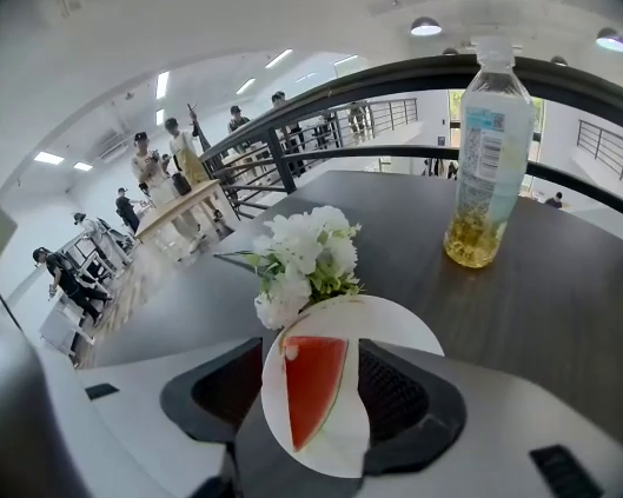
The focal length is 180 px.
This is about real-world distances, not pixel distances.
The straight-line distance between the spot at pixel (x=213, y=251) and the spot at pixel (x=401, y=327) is 15.0 in.
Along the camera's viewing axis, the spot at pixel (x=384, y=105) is 156.3 in out.
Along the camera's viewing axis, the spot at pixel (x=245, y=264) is 11.6 in out.
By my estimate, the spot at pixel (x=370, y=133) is 161.6 in from the camera.
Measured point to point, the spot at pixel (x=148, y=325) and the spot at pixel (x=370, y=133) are 209.1 in apart.
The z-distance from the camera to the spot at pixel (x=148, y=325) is 9.5 in.
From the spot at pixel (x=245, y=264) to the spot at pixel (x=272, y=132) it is 31.4 in.
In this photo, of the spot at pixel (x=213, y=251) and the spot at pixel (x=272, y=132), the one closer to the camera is the spot at pixel (x=213, y=251).
